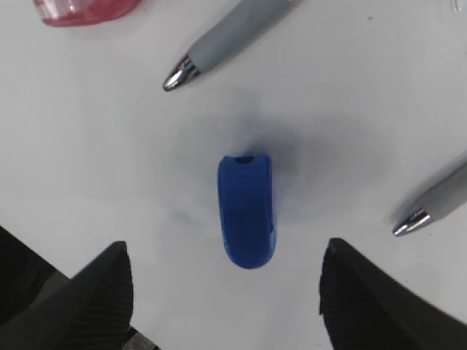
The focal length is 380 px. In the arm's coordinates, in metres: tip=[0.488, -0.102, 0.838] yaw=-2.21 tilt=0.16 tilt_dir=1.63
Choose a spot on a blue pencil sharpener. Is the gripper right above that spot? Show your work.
Blue pencil sharpener: pixel (245, 210)
Going straight down, the gripper lands at: (228, 221)
Gap right in the picture ≈ 0.006 m
Gap up in the picture ≈ 0.004 m
Picture right, in the arm's axes = (cos(yaw), sin(yaw)) = (cos(-2.21), sin(-2.21)) = (-0.597, -0.803)
Picture up, in the arm's axes = (-sin(yaw), cos(yaw)) = (0.803, -0.597)
Move = gap right × picture right + gap up × picture up = 0.006 × (-0.597, -0.803) + 0.004 × (0.803, -0.597) = (0.000, -0.007) m
Goal = tip + move = (0.488, -0.102) + (0.000, -0.007) = (0.488, -0.109) m
Distance to move = √(0.000² + (-0.007)²) = 0.007 m
Lined up (within 0.02 m)? 0.007 < 0.02, so yes
